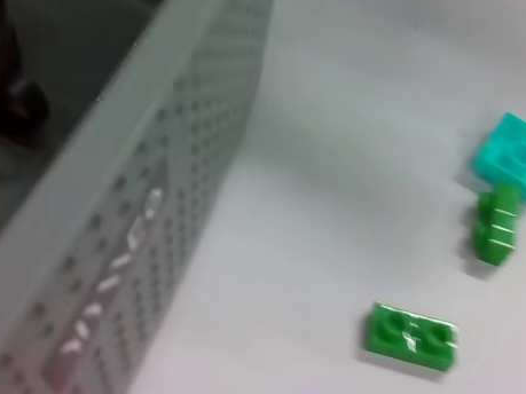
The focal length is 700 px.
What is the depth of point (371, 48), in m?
0.357
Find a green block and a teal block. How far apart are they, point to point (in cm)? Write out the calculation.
Green block: pixel (418, 339), depth ~ 25.8 cm
Teal block: pixel (519, 156), depth ~ 31.2 cm
Offset in the image plane ~ 8.7 cm
Depth offset = 31.2 - 25.8 = 5.4 cm
Distance = sqrt(offset in the image plane**2 + depth offset**2) = sqrt(8.7**2 + 5.4**2) = 10.2 cm
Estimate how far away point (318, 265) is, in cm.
28.3
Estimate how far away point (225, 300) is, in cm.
27.1
